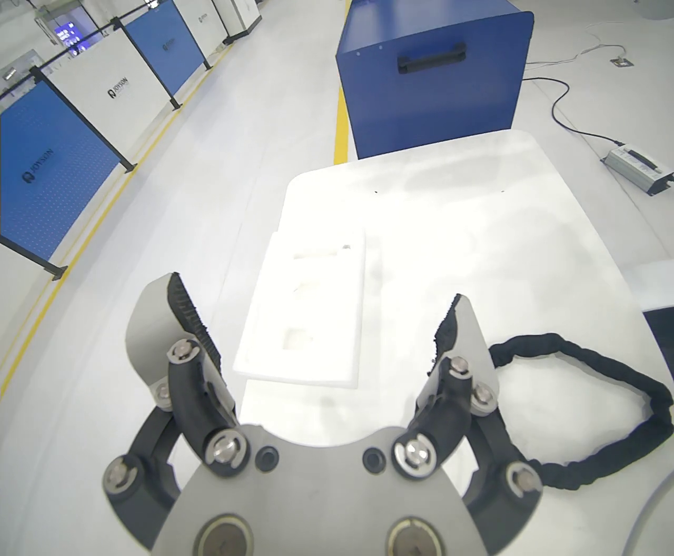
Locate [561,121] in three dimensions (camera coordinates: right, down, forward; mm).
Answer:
(1401, -940, 1349)

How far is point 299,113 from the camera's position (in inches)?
87.98

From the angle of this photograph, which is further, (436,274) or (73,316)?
(73,316)

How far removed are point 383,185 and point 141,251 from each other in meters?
1.986

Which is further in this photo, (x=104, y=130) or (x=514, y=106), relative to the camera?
(x=104, y=130)

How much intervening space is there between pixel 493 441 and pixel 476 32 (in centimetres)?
73.2

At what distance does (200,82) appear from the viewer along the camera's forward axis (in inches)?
154.06

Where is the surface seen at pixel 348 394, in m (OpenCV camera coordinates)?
(0.040, 0.168, 0.377)

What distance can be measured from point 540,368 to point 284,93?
3174 mm

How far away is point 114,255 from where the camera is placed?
78.13 inches

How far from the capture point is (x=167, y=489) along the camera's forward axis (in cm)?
6.5

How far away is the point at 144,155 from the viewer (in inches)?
116.15

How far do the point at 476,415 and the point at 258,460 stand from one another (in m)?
0.068

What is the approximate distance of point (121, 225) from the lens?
2.212 meters

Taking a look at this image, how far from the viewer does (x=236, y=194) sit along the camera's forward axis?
1.875 meters

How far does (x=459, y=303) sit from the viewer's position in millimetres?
110

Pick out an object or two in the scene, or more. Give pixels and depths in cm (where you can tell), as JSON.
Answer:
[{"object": "tray", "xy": [274, 364], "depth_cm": 39.9}, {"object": "chain", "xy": [605, 368]}, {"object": "blue cabinet", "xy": [432, 79], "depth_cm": 54.8}]

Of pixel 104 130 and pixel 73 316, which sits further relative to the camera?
pixel 104 130
